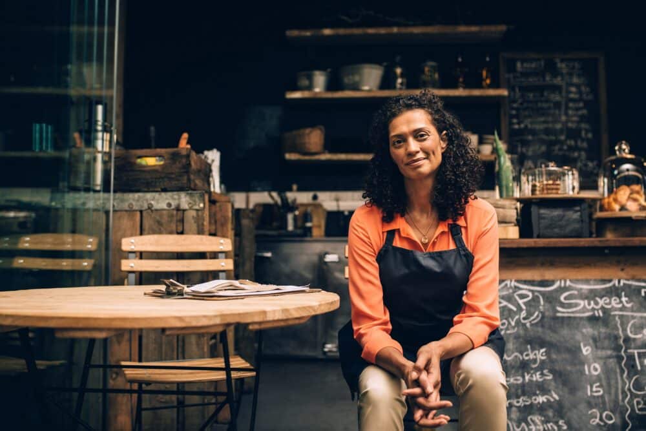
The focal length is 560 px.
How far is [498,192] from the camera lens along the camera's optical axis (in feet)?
9.57

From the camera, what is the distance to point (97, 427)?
8.17 ft

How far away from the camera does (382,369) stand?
1500 millimetres

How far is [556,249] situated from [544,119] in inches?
116

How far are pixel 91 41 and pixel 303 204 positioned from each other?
2.44m

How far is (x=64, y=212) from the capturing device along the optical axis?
2.38 meters

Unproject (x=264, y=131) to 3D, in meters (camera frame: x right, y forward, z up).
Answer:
(-0.55, 5.26, 0.79)

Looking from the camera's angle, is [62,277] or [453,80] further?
[453,80]

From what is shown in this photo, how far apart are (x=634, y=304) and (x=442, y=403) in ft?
5.09

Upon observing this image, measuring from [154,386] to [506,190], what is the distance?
1.92 metres

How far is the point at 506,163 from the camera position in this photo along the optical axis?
2.83 m

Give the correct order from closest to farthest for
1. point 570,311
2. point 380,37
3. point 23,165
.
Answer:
point 23,165, point 570,311, point 380,37

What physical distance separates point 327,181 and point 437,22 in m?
1.77

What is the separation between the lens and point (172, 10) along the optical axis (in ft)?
17.7

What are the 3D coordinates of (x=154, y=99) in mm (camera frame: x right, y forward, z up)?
(-1598, 5340, 1098)

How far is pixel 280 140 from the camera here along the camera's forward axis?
5242 mm

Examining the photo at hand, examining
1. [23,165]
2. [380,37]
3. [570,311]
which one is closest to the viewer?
[23,165]

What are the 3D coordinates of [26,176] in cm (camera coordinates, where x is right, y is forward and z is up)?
(-109, 207, 14)

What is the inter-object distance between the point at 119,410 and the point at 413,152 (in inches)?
67.9

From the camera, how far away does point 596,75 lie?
5059 mm

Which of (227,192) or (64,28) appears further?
(227,192)

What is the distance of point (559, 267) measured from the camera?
2.48 meters

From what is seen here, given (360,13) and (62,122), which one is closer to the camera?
(62,122)
